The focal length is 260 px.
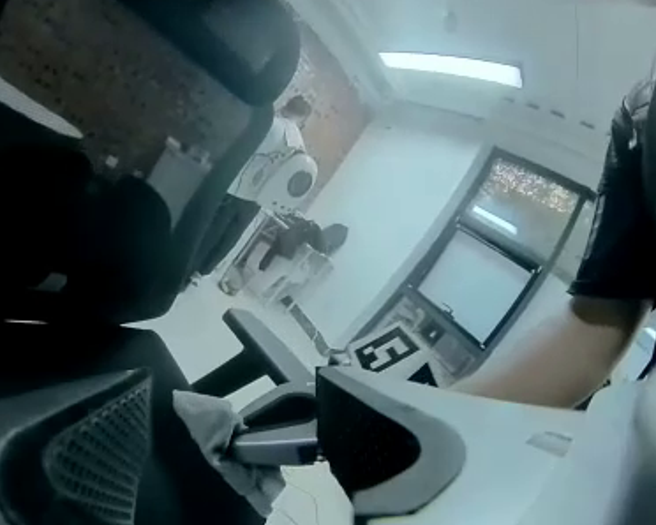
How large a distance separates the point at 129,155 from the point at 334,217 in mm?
2824

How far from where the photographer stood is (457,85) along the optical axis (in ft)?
7.76

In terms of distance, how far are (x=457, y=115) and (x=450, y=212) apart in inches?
41.20

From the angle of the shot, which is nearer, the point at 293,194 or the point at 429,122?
the point at 293,194

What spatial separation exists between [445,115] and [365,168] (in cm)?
103.6

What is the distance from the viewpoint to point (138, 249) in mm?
363

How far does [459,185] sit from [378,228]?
2.830 feet

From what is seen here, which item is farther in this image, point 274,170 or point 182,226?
point 274,170

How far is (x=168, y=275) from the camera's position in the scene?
1.425ft

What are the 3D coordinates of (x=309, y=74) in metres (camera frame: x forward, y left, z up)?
(2.355, 0.077, 1.870)

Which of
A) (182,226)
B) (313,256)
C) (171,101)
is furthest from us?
(313,256)

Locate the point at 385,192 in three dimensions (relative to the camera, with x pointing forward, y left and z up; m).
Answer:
(2.832, -0.614, 0.713)

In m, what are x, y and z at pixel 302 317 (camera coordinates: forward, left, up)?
(2.848, 0.256, -0.595)

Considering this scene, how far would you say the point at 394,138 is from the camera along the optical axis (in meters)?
2.93

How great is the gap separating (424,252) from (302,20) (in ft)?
8.16

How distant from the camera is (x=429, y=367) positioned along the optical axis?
0.701ft

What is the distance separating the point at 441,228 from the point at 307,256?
132.1 centimetres

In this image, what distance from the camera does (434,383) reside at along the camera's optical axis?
0.722 feet

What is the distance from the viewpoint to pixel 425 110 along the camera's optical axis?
2819mm

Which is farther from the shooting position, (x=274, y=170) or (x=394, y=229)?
(x=394, y=229)

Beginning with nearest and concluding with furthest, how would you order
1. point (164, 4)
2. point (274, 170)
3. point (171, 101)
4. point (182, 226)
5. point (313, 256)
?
1. point (164, 4)
2. point (171, 101)
3. point (182, 226)
4. point (274, 170)
5. point (313, 256)

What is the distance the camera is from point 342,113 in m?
2.88

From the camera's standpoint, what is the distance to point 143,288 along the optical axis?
41.1 centimetres
